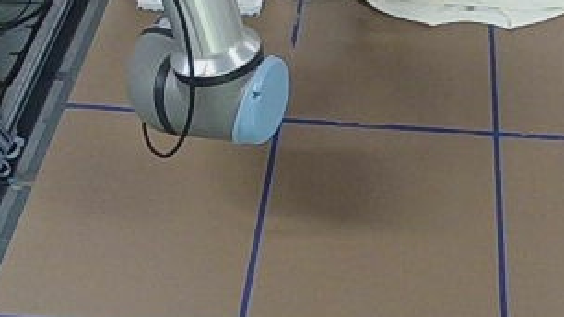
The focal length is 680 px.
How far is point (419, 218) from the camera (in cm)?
113.7
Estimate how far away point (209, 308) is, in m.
1.046
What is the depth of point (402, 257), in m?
1.094
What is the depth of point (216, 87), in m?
0.832
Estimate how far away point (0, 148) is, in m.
2.120
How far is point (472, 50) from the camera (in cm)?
135.4
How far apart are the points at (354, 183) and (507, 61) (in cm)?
41.2
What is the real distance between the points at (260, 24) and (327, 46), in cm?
15.2
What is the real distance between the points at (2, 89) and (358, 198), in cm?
158.9
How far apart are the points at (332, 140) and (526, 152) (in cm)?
34.8
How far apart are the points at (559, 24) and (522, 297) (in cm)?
61.1
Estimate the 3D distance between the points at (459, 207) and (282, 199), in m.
0.300
